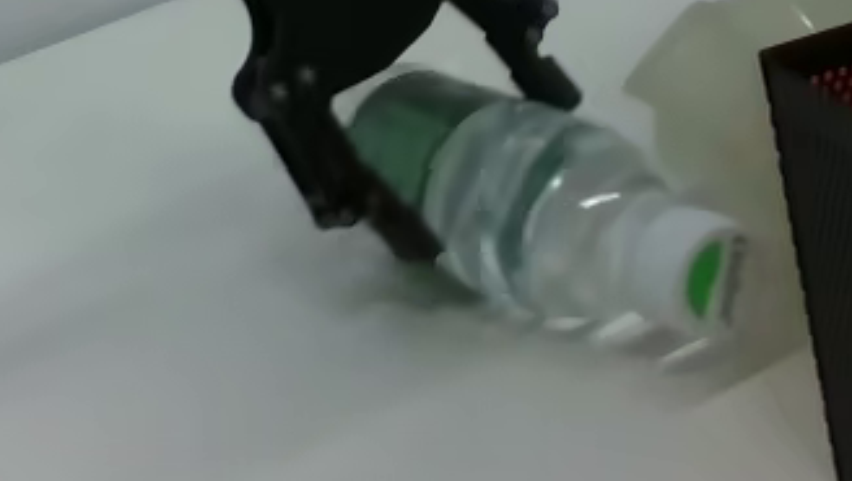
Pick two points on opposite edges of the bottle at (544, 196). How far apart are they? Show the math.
Real size ≈ 6.2 cm
Edge pixels: (500, 303), (577, 118)
Apparent size = √((577 - 500)² + (303 - 118)²) = 200 px
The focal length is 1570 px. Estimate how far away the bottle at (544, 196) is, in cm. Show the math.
Distance = focal length × real size / apparent size = 1570 × 6.2 / 200 = 48.7 cm
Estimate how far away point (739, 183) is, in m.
0.455
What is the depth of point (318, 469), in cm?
43.4
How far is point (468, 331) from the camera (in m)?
0.485
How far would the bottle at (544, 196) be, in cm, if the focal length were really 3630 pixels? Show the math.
Distance = focal length × real size / apparent size = 3630 × 6.2 / 200 = 112.5 cm
